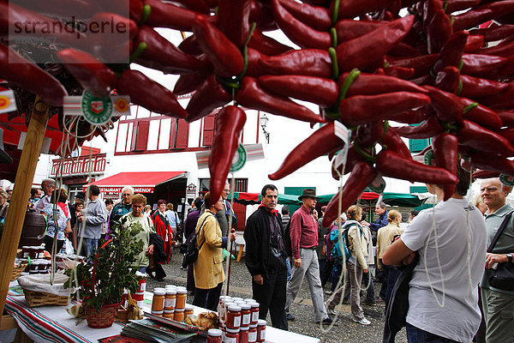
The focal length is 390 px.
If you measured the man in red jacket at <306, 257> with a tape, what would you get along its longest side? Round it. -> 168 centimeters
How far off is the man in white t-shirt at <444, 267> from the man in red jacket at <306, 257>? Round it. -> 262 centimeters
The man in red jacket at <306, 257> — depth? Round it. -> 497 centimeters
